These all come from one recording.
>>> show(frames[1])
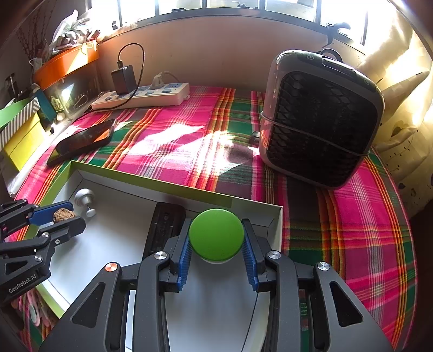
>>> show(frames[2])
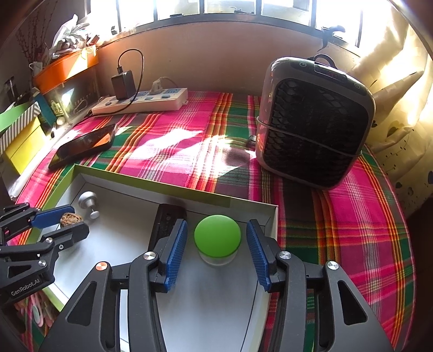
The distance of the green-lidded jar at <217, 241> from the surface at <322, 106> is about 13.7 cm.
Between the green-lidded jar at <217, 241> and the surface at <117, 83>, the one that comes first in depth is the green-lidded jar at <217, 241>.
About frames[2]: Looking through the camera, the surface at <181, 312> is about 9.9 cm away.
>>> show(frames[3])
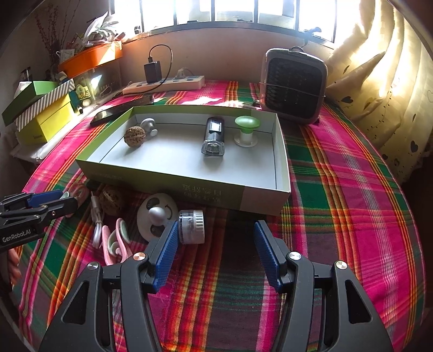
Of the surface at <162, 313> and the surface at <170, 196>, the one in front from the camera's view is the surface at <162, 313>.
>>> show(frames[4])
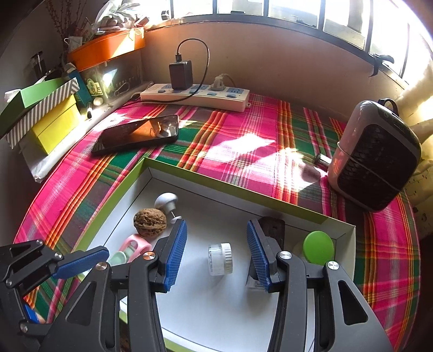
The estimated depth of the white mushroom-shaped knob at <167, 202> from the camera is 15.3 cm.
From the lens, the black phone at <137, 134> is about 24.7 cm away.
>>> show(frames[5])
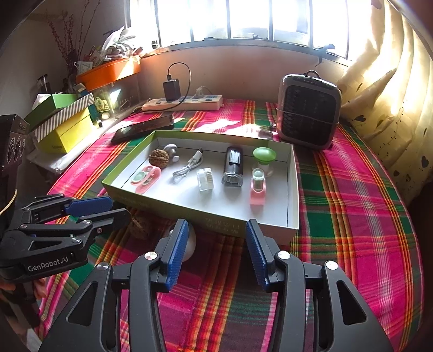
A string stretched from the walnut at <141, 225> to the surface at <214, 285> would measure 9.6 cm.
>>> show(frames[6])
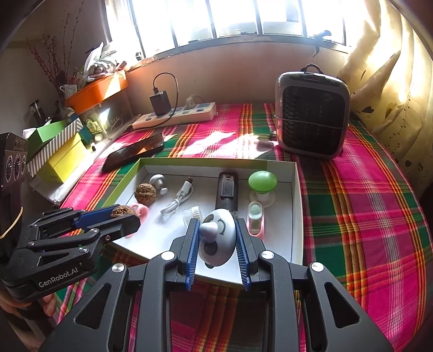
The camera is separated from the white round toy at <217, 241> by 10.8 cm.
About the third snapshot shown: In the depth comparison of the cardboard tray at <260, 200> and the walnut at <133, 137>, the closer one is the cardboard tray.
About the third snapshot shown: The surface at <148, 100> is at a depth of 33.0 cm.
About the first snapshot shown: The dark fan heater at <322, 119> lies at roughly 11.1 cm from the camera.
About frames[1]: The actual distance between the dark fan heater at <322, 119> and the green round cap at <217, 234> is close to 12.2 cm.
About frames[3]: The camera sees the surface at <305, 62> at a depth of 18.7 cm.
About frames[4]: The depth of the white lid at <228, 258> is 11.3 cm.
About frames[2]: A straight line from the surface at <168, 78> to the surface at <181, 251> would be 39.9 cm long.
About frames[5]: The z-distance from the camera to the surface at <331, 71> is 35.5 cm.
